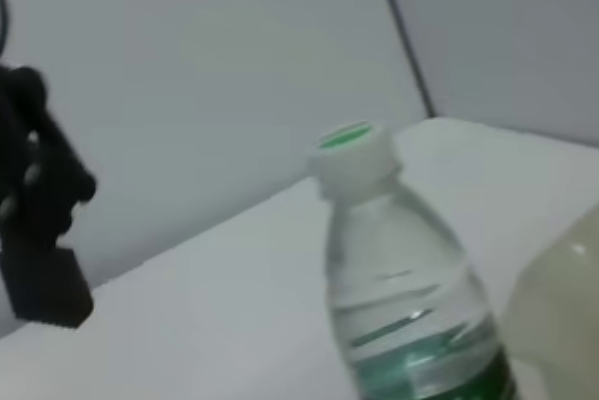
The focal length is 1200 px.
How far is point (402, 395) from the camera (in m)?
0.445
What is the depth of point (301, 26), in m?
0.987
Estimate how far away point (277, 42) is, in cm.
98.0
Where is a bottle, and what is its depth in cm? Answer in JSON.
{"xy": [414, 325], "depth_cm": 44.2}
